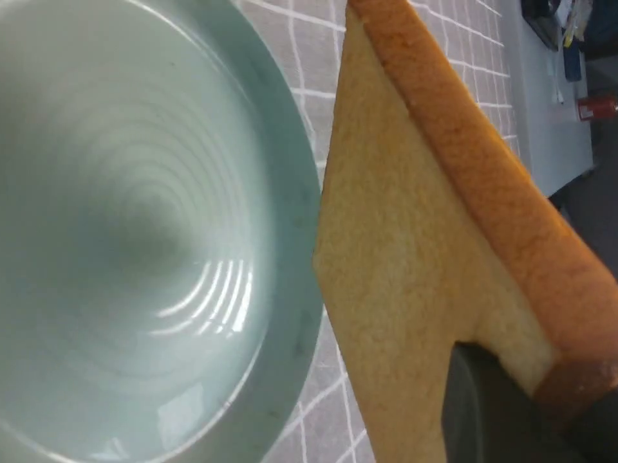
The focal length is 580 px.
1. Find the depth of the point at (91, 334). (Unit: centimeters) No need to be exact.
It's 17 centimeters away.
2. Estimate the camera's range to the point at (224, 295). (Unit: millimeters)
Roughly 230 millimeters.
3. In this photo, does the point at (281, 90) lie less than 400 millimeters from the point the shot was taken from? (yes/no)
yes
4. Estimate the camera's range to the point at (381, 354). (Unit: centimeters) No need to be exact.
It's about 15 centimeters away.
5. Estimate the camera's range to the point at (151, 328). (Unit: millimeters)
The point at (151, 328) sits about 193 millimeters away.
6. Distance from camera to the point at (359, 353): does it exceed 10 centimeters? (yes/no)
yes
